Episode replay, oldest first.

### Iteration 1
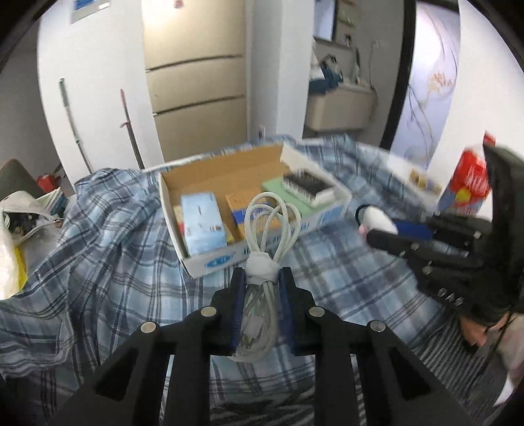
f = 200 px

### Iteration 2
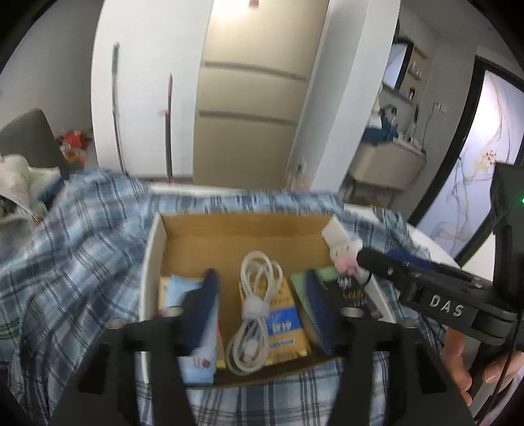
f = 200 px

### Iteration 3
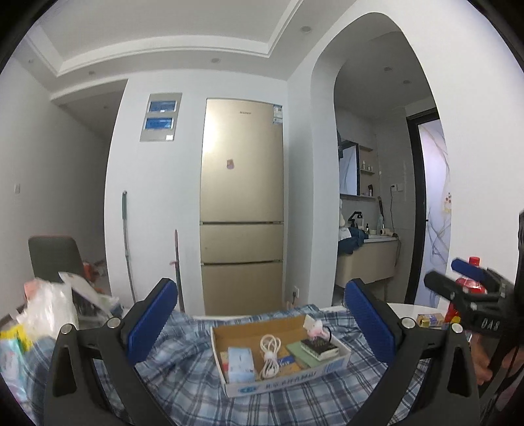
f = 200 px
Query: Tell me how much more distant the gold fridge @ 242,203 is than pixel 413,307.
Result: 28.2 inches
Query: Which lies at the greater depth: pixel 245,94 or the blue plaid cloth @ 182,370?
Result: pixel 245,94
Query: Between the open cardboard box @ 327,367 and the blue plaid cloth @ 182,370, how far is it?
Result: 10.3 inches
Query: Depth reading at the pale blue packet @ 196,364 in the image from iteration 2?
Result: 4.1 inches
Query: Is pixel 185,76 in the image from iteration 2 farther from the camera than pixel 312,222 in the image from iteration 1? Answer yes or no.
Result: yes
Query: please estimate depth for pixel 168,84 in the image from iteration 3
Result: 57.5 inches
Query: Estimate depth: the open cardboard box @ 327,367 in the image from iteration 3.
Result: 10.9 inches
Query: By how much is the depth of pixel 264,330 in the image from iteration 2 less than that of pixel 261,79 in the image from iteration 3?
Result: 61.2 inches
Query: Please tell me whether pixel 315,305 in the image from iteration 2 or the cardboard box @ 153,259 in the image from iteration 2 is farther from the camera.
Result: the cardboard box @ 153,259 in the image from iteration 2
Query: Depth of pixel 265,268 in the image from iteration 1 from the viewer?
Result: 4.5 inches
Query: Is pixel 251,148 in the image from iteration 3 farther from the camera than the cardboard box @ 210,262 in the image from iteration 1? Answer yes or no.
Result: yes
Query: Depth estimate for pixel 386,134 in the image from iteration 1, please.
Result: 64.8 inches
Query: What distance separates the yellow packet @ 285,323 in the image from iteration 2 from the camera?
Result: 6.7 inches
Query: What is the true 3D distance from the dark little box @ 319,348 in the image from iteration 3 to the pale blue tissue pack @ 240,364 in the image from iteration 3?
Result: 5.8 inches
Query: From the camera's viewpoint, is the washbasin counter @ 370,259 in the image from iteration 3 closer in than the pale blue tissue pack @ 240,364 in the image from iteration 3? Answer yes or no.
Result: no
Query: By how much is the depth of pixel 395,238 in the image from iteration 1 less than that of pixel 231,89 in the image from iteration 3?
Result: 58.8 inches
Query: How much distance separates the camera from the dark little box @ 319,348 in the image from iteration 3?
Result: 12.0 inches
